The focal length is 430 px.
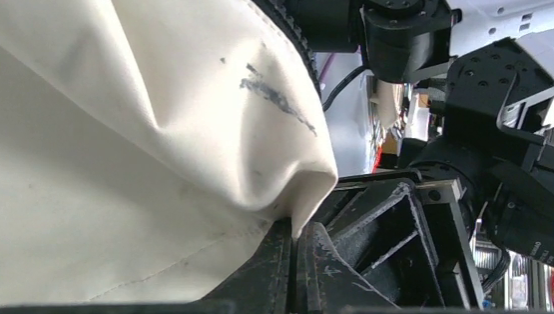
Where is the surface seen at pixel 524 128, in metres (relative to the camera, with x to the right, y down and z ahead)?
(0.184, -0.021, 0.305)

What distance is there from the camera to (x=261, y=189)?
0.12m

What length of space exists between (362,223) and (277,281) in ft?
0.32

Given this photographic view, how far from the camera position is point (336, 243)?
16.6cm

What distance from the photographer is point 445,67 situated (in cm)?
38.5

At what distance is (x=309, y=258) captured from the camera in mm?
101

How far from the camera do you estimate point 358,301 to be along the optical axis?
0.08m

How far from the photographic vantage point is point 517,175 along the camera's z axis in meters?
0.26

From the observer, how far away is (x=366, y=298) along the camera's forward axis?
0.255 ft

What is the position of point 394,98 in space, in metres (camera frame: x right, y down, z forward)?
(0.240, -0.118, 0.862)

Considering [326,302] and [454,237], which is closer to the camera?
[326,302]

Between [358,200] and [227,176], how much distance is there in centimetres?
9.2

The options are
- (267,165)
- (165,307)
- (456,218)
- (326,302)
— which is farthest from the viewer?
(456,218)

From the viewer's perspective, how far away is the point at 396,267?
20.0cm

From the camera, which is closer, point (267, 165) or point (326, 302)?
point (326, 302)

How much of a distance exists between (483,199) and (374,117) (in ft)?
2.25

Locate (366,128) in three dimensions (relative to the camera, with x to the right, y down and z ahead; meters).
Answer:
(0.183, -0.057, 0.861)

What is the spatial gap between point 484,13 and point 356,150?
0.45 m

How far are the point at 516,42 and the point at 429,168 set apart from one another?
13.0 centimetres

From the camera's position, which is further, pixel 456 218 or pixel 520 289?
pixel 520 289

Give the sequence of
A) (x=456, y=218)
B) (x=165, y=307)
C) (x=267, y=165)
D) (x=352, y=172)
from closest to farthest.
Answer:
(x=165, y=307) → (x=267, y=165) → (x=456, y=218) → (x=352, y=172)

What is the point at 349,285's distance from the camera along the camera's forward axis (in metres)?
0.09

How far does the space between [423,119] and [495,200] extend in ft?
3.94
